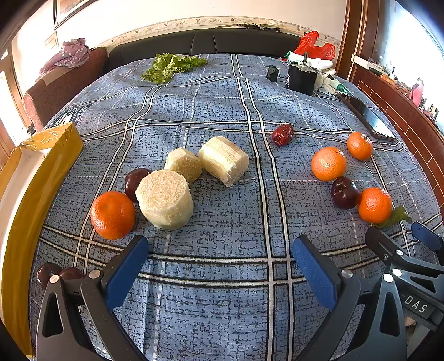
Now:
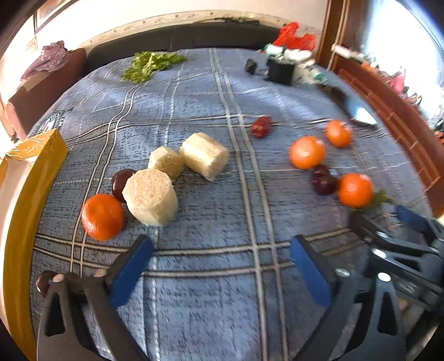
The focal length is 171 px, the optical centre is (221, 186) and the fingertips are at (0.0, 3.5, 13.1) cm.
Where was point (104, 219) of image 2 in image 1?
[114, 217]
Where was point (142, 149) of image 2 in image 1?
[160, 149]
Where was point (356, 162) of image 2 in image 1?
[376, 175]
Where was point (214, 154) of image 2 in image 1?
[234, 160]
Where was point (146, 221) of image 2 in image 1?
[157, 223]
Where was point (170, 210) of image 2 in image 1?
[184, 214]
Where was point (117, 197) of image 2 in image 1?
[129, 196]
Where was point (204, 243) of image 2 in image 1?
[217, 252]
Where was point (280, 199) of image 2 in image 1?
[299, 210]
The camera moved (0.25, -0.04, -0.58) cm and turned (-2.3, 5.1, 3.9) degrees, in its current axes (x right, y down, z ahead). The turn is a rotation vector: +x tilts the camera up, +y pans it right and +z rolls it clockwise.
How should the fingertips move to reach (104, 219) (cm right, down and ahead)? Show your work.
Match in image 1: (114, 217)
Lens distortion: too large to triangulate
Depth ≈ 9.7 cm
Right of the camera ≈ -8.1 cm
Down from the camera ≈ 2.3 cm
Offset = (right, down, depth) - fingertips = (-8.1, 2.3, 9.7) - (0.0, 3.5, 13.1) = (-8.1, -1.2, -3.4) cm
Would the fingertips close on that exact spot? no
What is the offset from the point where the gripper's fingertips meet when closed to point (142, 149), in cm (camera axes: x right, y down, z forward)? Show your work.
Match in image 1: (160, 149)
Lens distortion: small
Corrected for the turn = (160, 149) rotated by (2.3, -5.1, -3.9) degrees = (139, 145)
Parallax in y = 145 - 149 = -4 px, too small to triangulate
Depth ≈ 16.2 cm
Right of the camera ≈ -8.2 cm
Down from the camera ≈ -3.9 cm
Offset = (right, down, depth) - fingertips = (-8.2, -3.9, 16.2) - (0.0, 3.5, 13.1) = (-8.2, -7.4, 3.1) cm
Would the fingertips close on that exact spot? no
